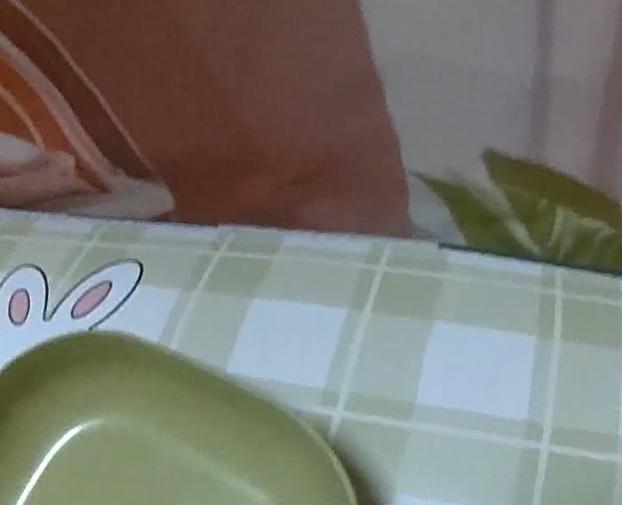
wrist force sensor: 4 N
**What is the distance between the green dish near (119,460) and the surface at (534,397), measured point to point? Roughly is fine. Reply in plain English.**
The segment joining the green dish near (119,460) and the surface at (534,397) has a length of 5 inches.

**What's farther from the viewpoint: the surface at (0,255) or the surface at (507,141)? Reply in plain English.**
Between the surface at (0,255) and the surface at (507,141), the more distant from the lens is the surface at (0,255).

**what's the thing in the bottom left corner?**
a shallow green dish or tray

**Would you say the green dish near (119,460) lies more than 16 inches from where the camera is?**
No

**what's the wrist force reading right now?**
4 N

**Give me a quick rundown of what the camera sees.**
A shallow green dish or tray sits on a green and white checked surface, cut off by the bottom of the frame. A pair of cartoon bunny ears shows on the surface just beyond it. Behind that is a backdrop with reddish-brown areas, pale areas and some green leaf shapes.

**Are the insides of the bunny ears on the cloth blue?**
No, they're pink.

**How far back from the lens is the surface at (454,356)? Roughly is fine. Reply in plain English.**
The estimated depth of the surface at (454,356) from the camera is 8 inches.

